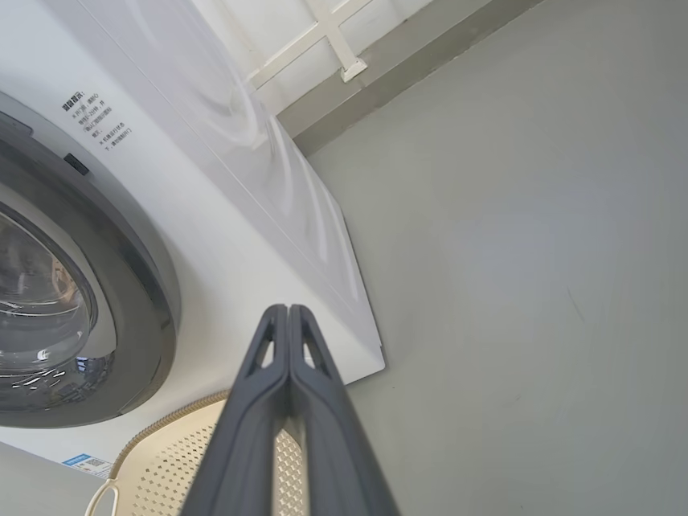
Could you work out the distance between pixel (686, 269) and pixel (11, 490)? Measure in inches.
approx 51.4 inches

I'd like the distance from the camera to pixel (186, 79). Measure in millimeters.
Depth: 357 millimeters.

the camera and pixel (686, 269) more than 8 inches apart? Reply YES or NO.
YES

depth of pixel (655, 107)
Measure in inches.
Roughly 22.7 inches.

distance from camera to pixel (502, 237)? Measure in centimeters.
Maybe 57.3 centimeters.

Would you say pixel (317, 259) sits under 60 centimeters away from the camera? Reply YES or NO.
YES

